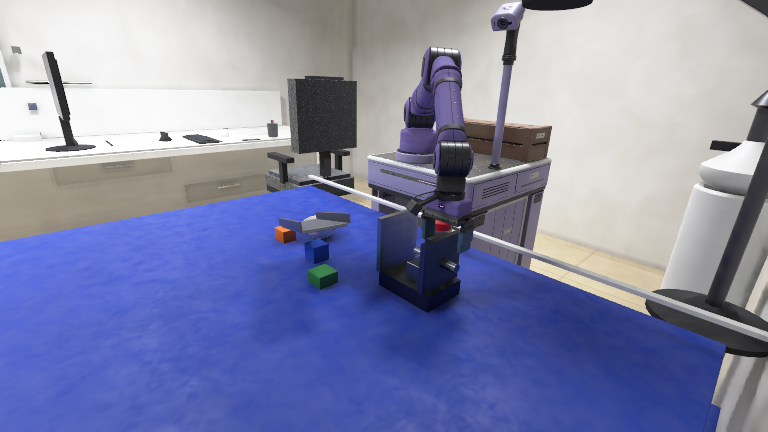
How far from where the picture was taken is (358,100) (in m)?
4.860

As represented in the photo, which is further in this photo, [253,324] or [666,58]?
[666,58]

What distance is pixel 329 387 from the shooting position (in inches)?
23.67

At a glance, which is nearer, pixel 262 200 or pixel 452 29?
pixel 262 200

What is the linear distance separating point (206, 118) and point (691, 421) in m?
4.096

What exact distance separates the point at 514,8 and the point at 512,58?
0.161m

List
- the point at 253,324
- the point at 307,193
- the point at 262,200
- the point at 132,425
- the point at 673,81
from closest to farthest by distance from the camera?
the point at 132,425 < the point at 253,324 < the point at 262,200 < the point at 307,193 < the point at 673,81

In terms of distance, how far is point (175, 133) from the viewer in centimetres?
345.0

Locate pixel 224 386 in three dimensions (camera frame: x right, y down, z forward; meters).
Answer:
(-0.263, 0.281, 0.597)

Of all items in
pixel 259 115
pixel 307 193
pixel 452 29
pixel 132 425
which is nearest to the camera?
pixel 132 425

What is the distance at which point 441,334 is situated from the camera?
73.9cm

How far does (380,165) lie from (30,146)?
8.983 ft

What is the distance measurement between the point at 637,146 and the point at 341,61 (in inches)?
136.41

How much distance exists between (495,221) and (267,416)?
1.222 meters

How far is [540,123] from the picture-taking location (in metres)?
3.170

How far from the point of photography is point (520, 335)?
74.3cm

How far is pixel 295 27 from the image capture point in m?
4.143

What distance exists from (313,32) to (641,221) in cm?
389.6

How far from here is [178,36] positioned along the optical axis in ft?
11.175

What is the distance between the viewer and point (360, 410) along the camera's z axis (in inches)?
22.07

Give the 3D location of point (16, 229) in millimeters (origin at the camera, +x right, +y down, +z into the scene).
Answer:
(-2803, 103, 2764)

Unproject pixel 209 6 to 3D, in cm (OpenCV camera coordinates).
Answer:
(-169.2, -203.1, 351.2)
